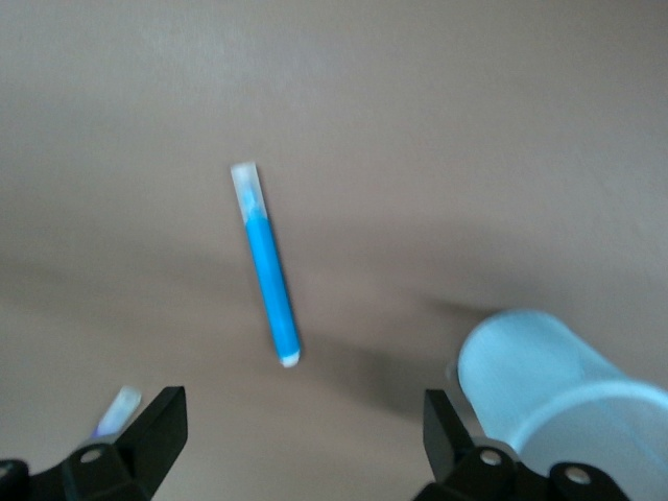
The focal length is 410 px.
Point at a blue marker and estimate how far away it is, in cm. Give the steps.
Pixel: (244, 172)
Endpoints: (242, 164), (292, 366)
Span in the image = sqrt((292 - 242)^2 + (366 - 164)^2) = 208 px
True span ≈ 13.6 cm
Distance from the camera = focal length * true span / span in the image = 410 * 13.6 / 208 = 26.8 cm
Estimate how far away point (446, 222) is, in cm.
25.5
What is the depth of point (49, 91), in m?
0.25
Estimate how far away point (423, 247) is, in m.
0.26
